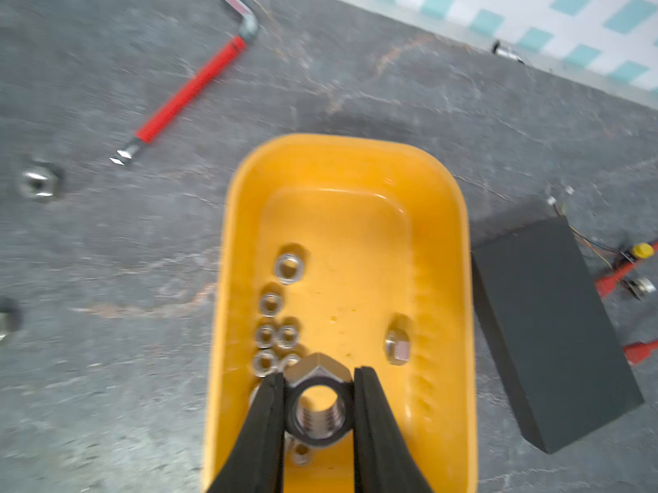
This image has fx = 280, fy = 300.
What's the z-distance of the point at (174, 300) from the camera, in centimetres? Just the number.
22

Roughly how far is the black block near (546, 325) from the point at (319, 126) in the actual scene, in centimetres? Just the number.
26

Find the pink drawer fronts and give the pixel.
no pink drawer fronts in this image

